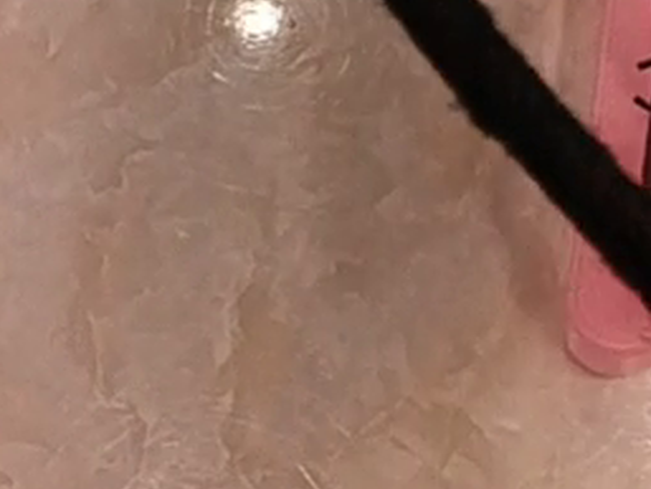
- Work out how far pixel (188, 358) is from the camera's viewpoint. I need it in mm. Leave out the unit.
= 251
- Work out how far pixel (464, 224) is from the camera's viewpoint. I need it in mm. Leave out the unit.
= 257
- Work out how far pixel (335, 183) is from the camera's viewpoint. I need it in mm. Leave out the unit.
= 264
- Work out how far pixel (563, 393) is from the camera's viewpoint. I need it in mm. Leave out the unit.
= 240
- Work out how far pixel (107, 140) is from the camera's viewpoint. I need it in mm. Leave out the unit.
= 274
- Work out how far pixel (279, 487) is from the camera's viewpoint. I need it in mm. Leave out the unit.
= 238
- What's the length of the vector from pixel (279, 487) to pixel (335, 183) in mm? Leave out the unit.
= 89
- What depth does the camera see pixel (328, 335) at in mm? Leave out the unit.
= 250
